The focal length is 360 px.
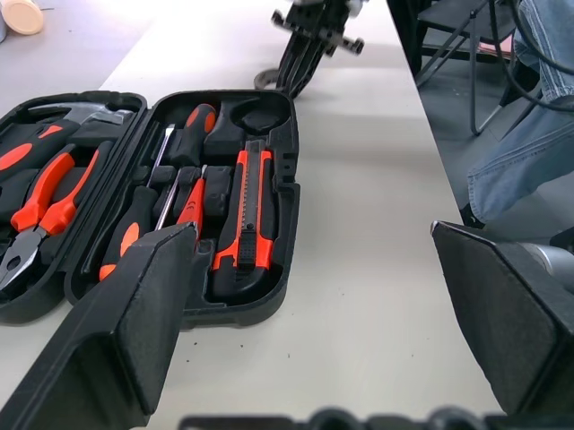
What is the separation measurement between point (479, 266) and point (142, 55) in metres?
0.494

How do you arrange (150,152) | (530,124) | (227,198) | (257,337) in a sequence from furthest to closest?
(530,124), (150,152), (227,198), (257,337)

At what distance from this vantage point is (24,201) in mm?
268

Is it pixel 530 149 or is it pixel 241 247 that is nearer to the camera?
pixel 241 247

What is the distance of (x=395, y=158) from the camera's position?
0.325 m

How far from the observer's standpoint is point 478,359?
7.9 centimetres

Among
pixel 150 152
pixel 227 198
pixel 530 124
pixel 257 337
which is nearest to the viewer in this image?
pixel 257 337

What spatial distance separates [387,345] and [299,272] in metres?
0.074

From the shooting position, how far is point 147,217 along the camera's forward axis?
25.6cm

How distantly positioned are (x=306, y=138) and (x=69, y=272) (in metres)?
0.230

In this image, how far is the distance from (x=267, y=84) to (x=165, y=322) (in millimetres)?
365

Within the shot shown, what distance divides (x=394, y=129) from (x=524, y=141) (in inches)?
28.26

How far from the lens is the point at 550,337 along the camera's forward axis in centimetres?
6.0

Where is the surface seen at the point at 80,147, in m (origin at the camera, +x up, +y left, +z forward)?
(0.063, 0.186, 0.318)

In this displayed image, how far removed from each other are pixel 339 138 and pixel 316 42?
0.316ft

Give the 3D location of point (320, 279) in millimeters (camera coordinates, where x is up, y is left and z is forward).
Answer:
(-43, -24, 244)

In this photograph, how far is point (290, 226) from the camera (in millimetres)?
249

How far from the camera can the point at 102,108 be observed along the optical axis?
357mm

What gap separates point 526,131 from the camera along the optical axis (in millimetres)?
871

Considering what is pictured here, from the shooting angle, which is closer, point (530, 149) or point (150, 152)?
point (150, 152)

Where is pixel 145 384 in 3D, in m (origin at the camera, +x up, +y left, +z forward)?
(-0.032, 0.027, 0.067)

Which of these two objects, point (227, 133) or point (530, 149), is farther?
point (530, 149)

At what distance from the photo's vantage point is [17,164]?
0.960 ft
